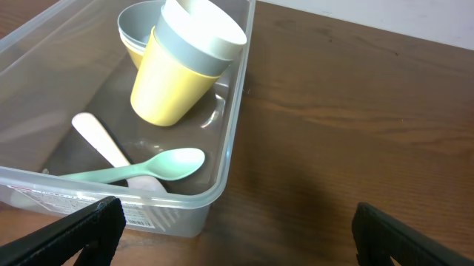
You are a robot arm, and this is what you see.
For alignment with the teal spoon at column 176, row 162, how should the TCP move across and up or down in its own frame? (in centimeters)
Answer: left: 5.9 centimeters, then down: 5.7 centimeters
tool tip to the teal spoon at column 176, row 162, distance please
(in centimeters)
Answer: 15.7 centimeters
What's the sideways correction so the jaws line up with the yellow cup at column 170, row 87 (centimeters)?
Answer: left: 6.0 centimeters
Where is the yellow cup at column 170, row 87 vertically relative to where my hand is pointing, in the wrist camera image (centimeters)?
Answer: up: 1.7 centimeters
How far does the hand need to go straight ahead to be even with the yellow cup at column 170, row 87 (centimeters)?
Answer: 14.5 centimeters
